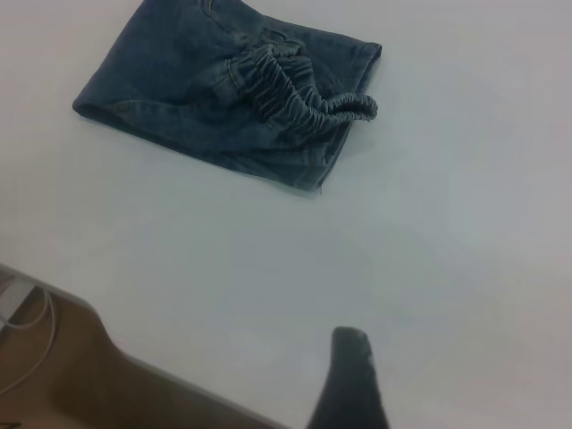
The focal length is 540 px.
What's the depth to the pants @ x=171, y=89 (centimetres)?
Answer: 55.1 cm
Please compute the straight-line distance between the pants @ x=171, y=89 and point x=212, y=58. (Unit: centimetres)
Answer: 5.2 cm
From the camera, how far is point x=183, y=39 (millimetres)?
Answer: 574 mm
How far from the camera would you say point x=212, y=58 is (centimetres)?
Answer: 54.1 cm
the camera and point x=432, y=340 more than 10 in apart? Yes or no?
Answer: yes
